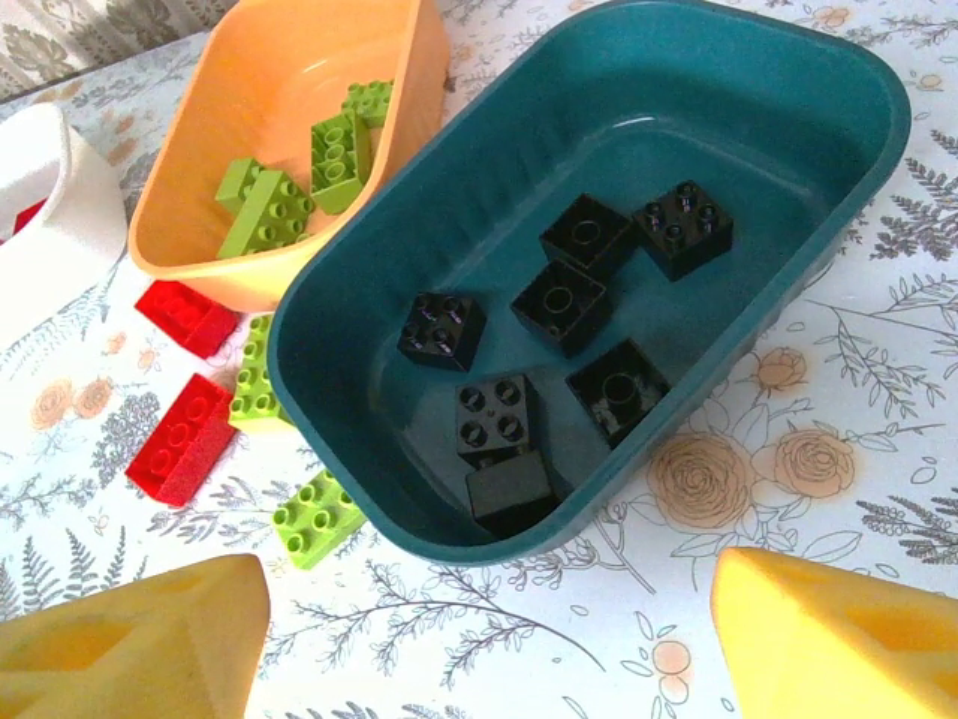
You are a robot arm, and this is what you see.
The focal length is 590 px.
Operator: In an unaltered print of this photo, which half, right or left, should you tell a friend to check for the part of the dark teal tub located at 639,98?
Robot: Right
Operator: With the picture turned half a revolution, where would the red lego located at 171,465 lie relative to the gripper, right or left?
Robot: Right
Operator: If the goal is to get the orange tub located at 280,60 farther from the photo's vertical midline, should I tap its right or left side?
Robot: Right
